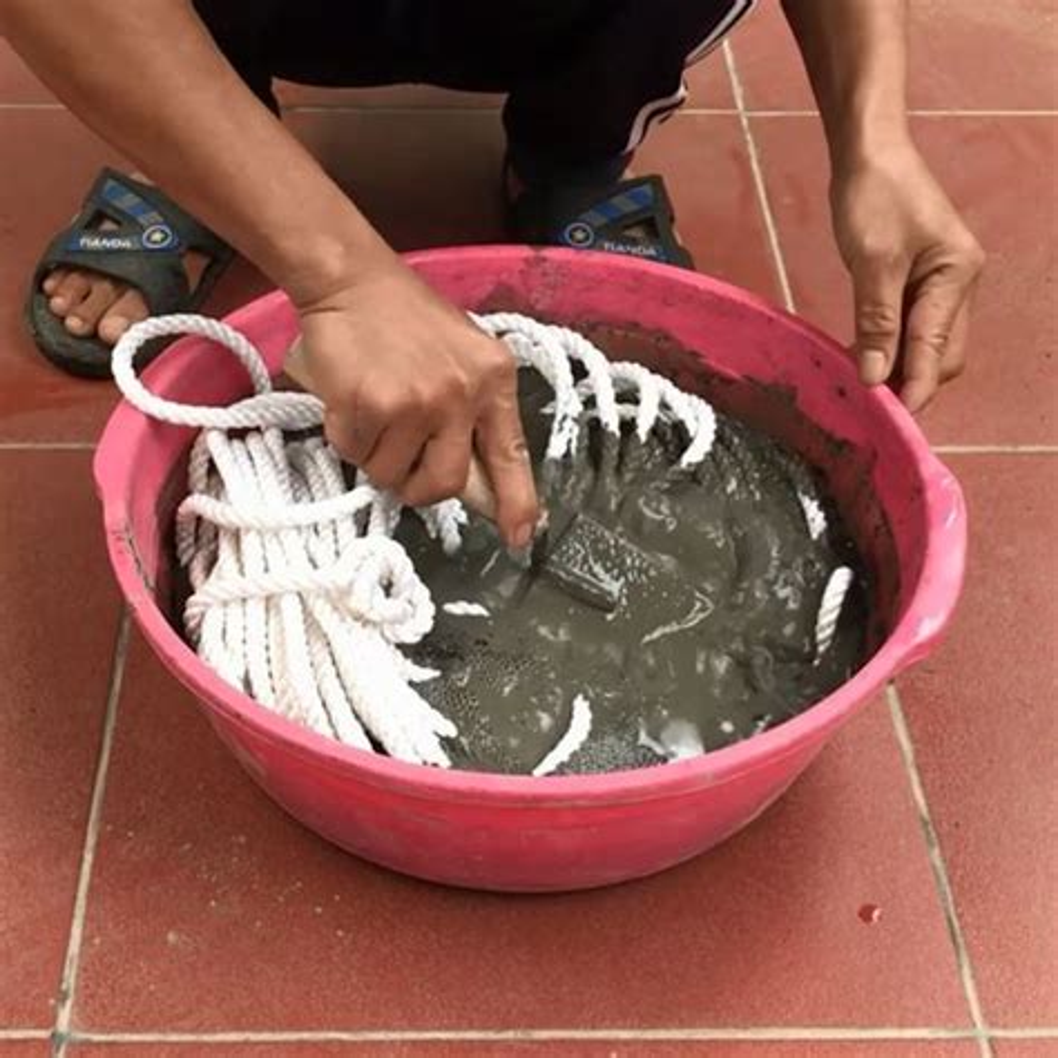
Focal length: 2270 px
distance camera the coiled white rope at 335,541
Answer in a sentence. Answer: From where the picture was taken, the coiled white rope at 335,541 is about 3.8ft away.
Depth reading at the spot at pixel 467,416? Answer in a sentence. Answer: From the lens, the spot at pixel 467,416 is about 3.3ft away.
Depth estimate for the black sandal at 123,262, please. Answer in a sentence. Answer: The black sandal at 123,262 lies at roughly 4.6ft from the camera.
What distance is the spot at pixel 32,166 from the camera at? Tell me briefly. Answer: The depth of the spot at pixel 32,166 is 5.1ft.
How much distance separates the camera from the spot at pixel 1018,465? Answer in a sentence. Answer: The camera is separated from the spot at pixel 1018,465 by 4.6ft.
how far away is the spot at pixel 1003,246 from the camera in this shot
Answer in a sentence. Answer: By my estimate, the spot at pixel 1003,246 is 5.1ft from the camera.
